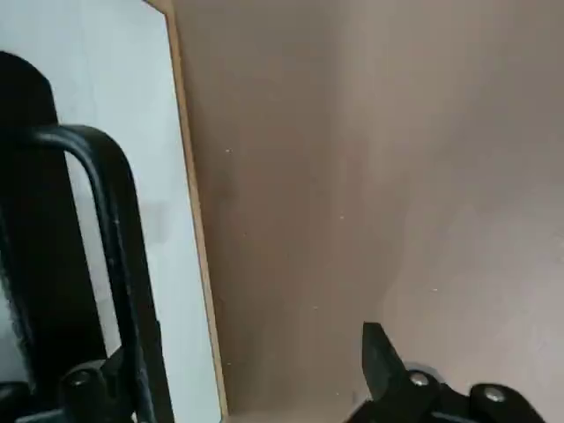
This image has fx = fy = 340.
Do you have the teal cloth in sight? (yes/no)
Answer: No
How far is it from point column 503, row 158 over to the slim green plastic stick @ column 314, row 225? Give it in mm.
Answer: I don't see the slim green plastic stick anywhere in the frame.
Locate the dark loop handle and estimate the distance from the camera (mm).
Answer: column 115, row 229, 90 mm
